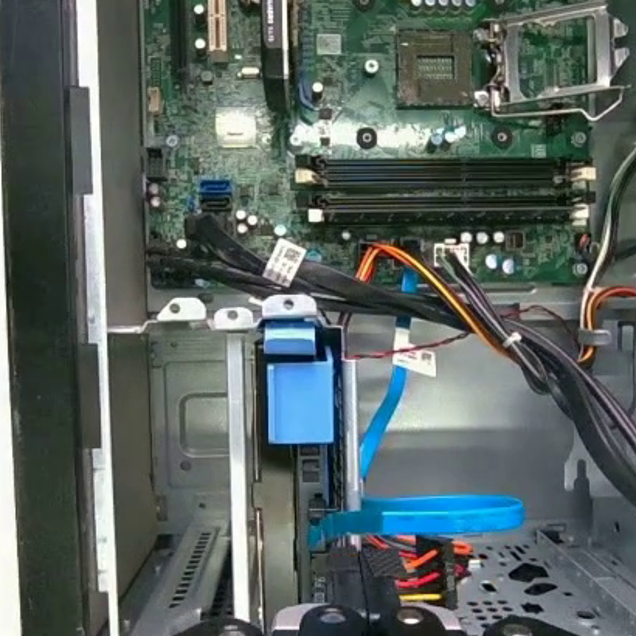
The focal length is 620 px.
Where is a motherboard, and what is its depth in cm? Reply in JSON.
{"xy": [318, 120], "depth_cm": 33.3}
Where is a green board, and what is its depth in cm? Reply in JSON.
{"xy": [216, 131], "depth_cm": 33.0}
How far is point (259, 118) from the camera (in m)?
0.332
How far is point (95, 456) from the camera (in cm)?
18.6
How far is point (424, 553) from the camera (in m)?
0.215
